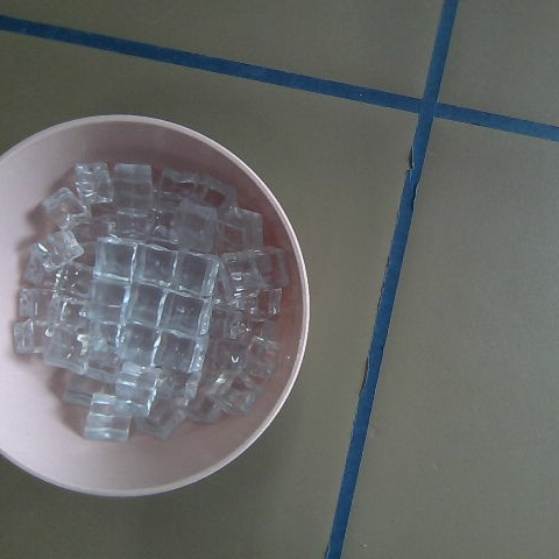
Input: Judging by the image, how wide do you think the ice seen at (63,209) is (cm)? Just the number.
Output: 2.2
